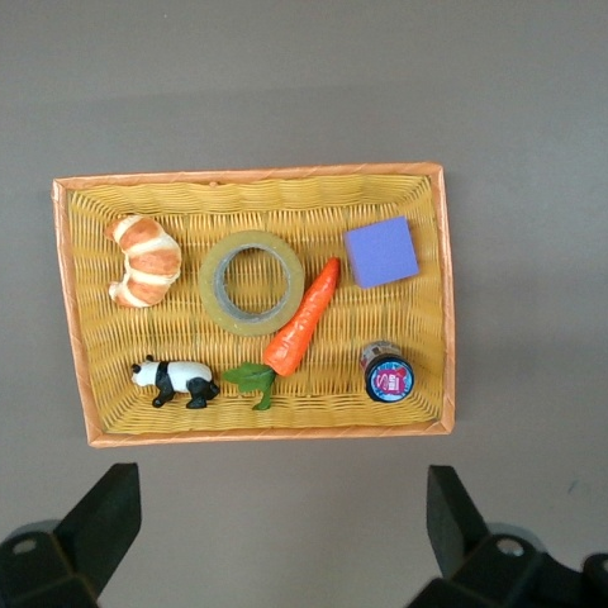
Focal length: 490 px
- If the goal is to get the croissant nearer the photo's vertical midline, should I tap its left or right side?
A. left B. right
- A
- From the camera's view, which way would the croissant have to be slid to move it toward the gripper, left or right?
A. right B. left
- A
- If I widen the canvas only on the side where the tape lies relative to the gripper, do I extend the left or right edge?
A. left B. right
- A
